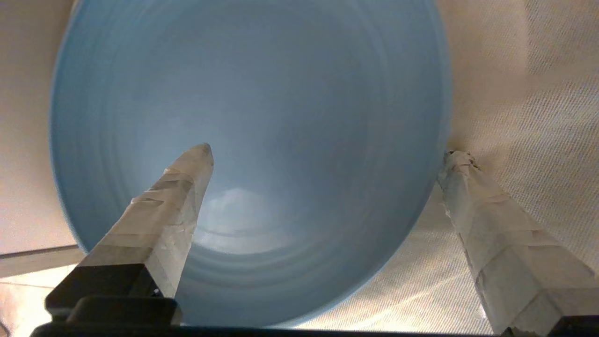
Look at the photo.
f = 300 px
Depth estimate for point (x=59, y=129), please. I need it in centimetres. ~15.2 centimetres
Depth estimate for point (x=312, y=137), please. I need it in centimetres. ~12.3 centimetres
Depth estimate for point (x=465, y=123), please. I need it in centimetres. ~10.7 centimetres
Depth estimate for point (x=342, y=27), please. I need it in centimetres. ~11.4 centimetres
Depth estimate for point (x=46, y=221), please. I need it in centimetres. ~20.9 centimetres
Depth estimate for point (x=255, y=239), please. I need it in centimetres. ~13.2 centimetres
